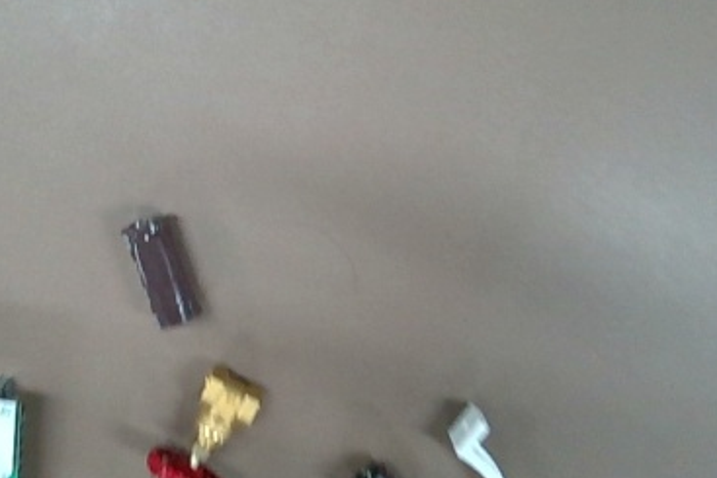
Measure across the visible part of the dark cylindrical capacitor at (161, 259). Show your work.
True size ≈ 6.5 cm
Opposite edges: (146, 218), (187, 324)
Size in the image = √((187 − 146)² + (324 − 218)²) = 114 px
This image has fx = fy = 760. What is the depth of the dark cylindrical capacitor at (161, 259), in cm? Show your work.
Distance = focal length × true size ÷ size in the image = 760 × 6.5 ÷ 114 = 43.3 cm
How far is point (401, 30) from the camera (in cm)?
42.5
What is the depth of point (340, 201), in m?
0.445
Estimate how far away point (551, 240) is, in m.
0.451
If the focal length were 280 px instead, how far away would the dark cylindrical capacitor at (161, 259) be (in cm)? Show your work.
Distance = focal length × true size ÷ size in the image = 280 × 6.5 ÷ 114 = 16.0 cm
